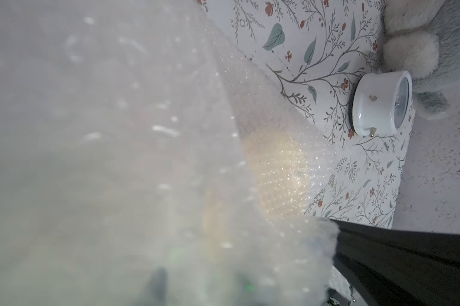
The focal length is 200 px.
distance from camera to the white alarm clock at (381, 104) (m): 0.27
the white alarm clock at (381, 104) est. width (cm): 9
